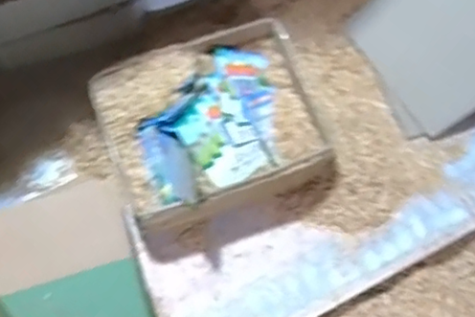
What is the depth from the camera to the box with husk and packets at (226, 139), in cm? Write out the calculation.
Edges: (109, 156), (303, 81)
Real size parallel to the image plane ≈ 23.2 cm
Size in pixels = √((303 - 109)² + (156 - 81)²) = 208 px
Focal length ≈ 620 px
Distance from the camera = focal length · real size / size in pixels = 620 · 23.2 / 208 = 69.2 cm
